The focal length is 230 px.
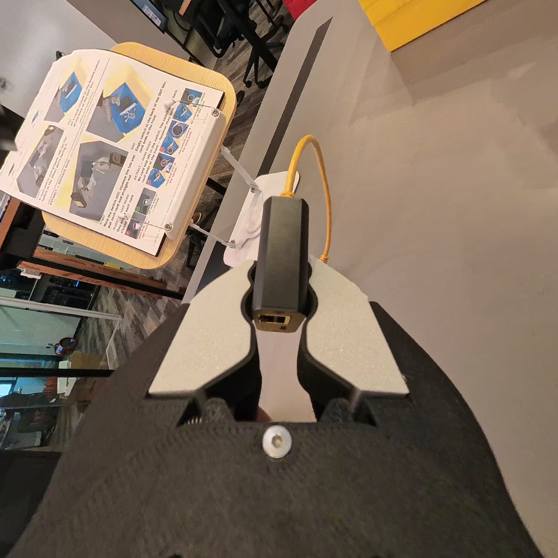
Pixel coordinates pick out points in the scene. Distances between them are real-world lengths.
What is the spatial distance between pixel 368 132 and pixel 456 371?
13.83 inches

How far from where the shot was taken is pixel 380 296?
282 mm

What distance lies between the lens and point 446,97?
0.295 m

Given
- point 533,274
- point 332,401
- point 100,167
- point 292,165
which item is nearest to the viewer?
point 332,401

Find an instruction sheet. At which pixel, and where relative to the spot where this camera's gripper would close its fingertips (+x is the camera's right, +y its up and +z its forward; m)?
(105,151), offset (-0.281, 0.197, 0.238)

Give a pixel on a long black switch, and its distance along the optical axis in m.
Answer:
(282, 250), 0.094 m

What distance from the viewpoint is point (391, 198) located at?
1.010 feet

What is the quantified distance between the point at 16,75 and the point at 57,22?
0.897 metres

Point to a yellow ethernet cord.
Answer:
(324, 187)

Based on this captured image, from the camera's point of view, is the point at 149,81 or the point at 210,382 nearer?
the point at 210,382

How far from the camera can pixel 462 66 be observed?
29.3 cm

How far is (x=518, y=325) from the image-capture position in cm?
19.5

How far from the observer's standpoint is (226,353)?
7.2 cm

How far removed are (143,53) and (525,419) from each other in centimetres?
66.4

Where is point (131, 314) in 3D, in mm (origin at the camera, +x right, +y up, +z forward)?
(-2134, -512, 3394)

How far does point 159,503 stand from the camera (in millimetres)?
41

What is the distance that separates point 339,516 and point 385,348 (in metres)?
0.045

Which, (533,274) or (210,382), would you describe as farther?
(533,274)

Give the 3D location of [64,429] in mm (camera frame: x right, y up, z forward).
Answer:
(-3689, -2581, 4018)

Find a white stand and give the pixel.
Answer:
(256, 211)

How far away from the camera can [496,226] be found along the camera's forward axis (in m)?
0.223
